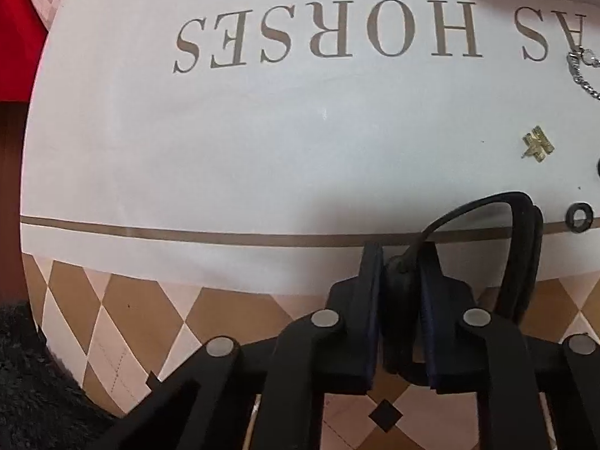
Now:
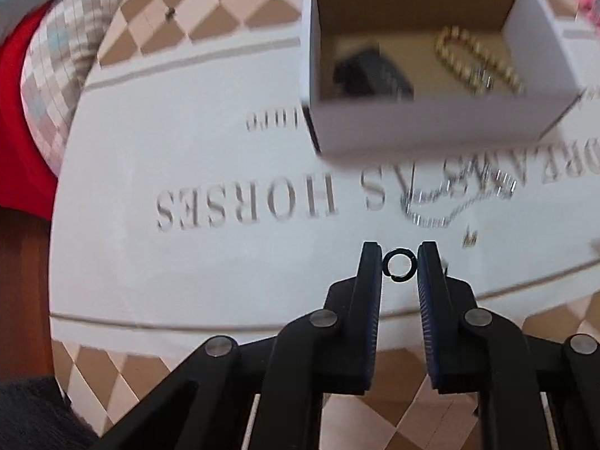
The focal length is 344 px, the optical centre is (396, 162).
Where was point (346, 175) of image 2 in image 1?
[493, 10]
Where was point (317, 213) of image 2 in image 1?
[449, 52]
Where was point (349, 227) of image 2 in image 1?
[496, 80]
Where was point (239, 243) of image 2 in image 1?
[312, 92]
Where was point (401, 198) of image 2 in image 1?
[568, 54]
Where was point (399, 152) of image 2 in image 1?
[561, 0]
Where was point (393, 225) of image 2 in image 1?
[556, 88]
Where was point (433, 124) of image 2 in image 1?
out of view
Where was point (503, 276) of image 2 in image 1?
out of view
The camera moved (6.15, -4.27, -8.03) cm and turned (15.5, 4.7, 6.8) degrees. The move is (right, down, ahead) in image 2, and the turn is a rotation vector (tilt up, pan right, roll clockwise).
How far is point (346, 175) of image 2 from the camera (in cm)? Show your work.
Match in image 1: (493, 10)
Lens distortion: too large to triangulate
Depth by eye ≈ 24.0 cm
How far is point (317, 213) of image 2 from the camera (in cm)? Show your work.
Match in image 1: (449, 52)
Lens distortion: small
Without the rotation = (449, 52) rotated by (-15.5, -4.7, -6.8) degrees = (411, 145)
Disparity in x = 411 - 317 = 94 px
Pixels from centre = 411 - 396 = 15 px
Depth = (focal length * move right - pixels from centre * move ahead) / disparity = (344 * 6.15 - 15 * (-8.03)) / 94 = (2115.6 - (-120.45)) / 94 = 2236.05 / 94 = 23.8 cm
